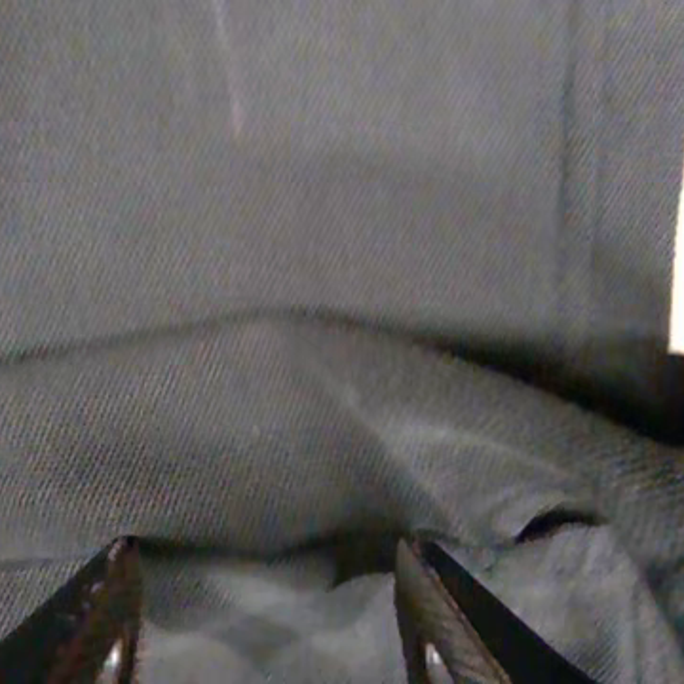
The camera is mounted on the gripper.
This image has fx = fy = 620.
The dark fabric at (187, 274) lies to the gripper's left.
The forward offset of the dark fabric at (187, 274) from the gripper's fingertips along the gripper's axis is 25 millimeters.
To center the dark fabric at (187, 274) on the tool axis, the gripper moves 16 millimeters left and 39 millimeters up.
